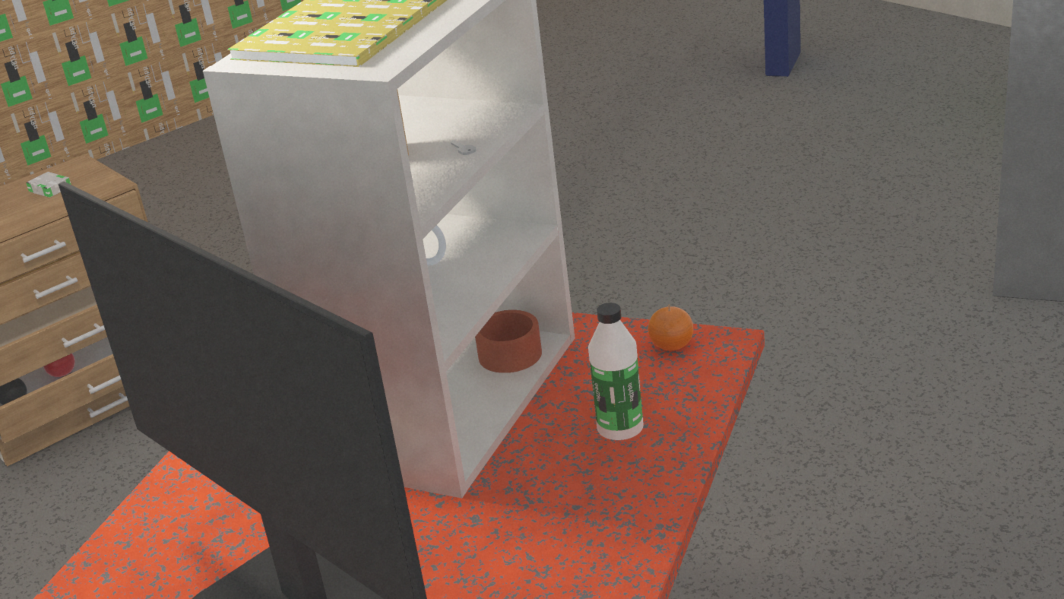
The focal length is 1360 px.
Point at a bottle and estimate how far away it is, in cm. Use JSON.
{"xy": [615, 376], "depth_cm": 172.0}
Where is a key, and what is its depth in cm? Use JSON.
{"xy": [463, 148], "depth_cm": 169.0}
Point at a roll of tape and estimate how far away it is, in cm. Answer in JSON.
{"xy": [509, 342], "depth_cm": 188.8}
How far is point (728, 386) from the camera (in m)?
1.846
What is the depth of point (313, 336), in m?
1.207
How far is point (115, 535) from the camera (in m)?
1.719
